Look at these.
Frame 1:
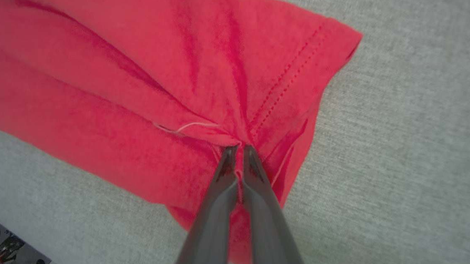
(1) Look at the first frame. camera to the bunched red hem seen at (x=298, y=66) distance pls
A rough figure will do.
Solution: 9 centimeters
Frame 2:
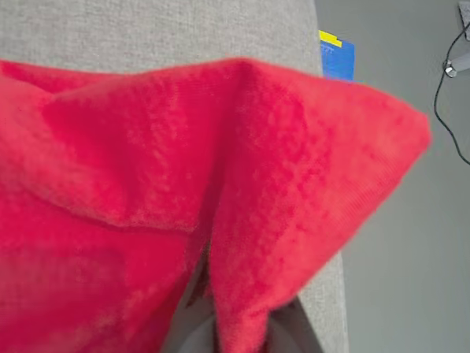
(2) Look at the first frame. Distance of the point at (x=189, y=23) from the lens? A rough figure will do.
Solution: 10 centimeters
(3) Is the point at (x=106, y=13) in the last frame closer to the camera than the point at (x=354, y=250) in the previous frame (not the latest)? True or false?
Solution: False
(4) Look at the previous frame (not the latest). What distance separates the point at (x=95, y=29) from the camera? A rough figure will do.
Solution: 11 centimeters
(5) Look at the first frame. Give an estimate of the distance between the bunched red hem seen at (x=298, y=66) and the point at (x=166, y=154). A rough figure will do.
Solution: 8 centimeters
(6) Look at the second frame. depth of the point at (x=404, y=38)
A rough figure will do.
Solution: 107 centimeters
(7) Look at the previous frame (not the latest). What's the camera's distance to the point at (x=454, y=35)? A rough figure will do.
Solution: 10 centimeters
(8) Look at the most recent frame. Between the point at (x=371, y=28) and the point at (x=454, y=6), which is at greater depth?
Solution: The point at (x=454, y=6)
